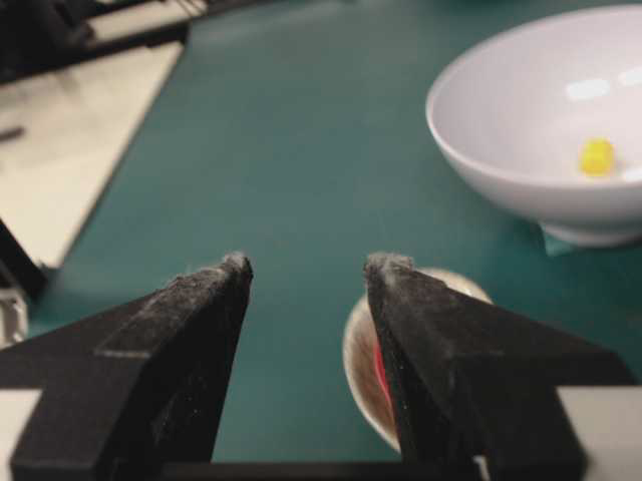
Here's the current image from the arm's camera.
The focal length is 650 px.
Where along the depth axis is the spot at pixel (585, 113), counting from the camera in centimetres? 35.4 centimeters
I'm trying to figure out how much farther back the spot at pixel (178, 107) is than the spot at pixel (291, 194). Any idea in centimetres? 17.2 centimeters
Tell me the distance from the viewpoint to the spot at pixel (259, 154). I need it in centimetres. 47.1 centimeters
